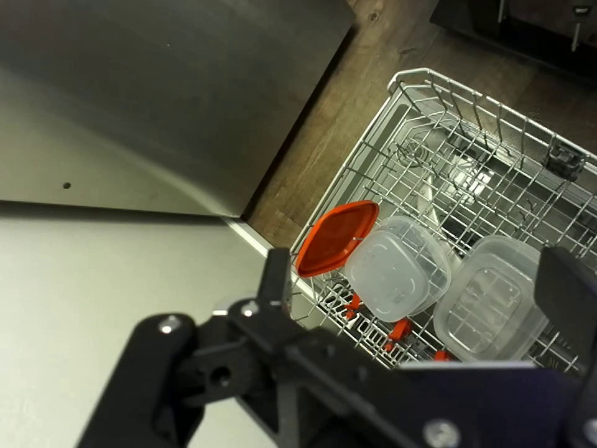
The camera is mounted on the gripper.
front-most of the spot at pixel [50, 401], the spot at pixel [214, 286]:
The spot at pixel [50, 401].
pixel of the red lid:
[337, 239]
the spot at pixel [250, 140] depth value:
1329 millimeters.
